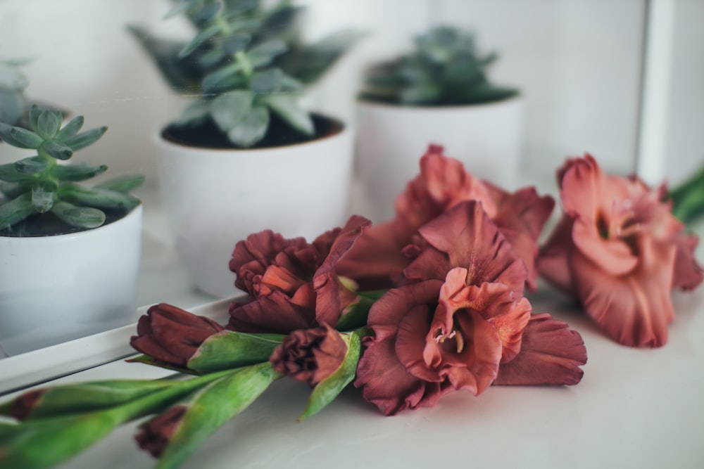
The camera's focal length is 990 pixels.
| the potted succulent at x=434, y=116 grasp width | 11.6 cm |
| the dark red flower at x=436, y=202 grasp width | 9.1 cm |
| the round white planter at x=249, y=199 grasp width | 10.2 cm |
